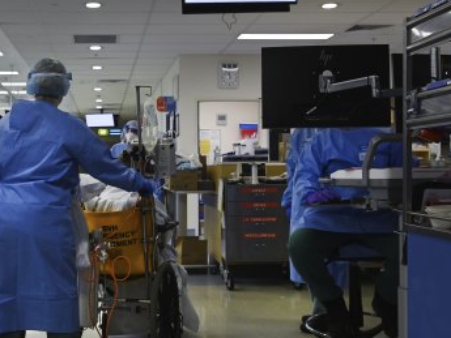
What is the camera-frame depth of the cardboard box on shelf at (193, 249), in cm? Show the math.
Opposite edges: (176, 250), (207, 250)
Real size across the line of sight ≈ 30.3 cm
Apparent size = 207 − 176 = 31 px
Focal length ≈ 610 px
Depth = focal length × real size ÷ apparent size = 610 × 30.3 ÷ 31 = 596.2 cm
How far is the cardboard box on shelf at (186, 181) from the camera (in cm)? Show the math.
Opposite edges: (168, 180), (199, 180)
Real size across the line of sight ≈ 28.2 cm
Apparent size = 199 − 168 = 31 px
Depth = focal length × real size ÷ apparent size = 610 × 28.2 ÷ 31 = 554.9 cm
